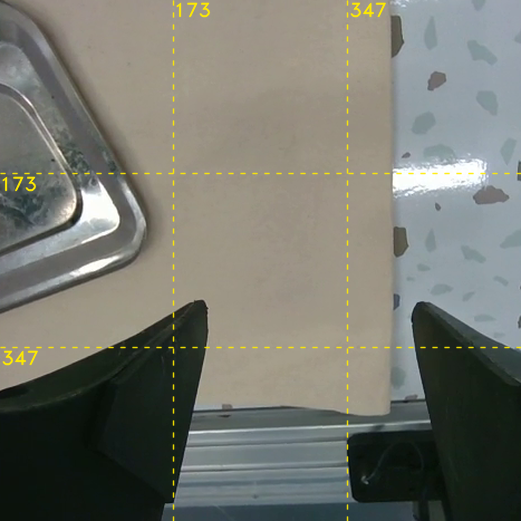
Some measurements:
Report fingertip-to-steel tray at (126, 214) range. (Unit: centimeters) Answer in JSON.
{"result_cm": 17.8}

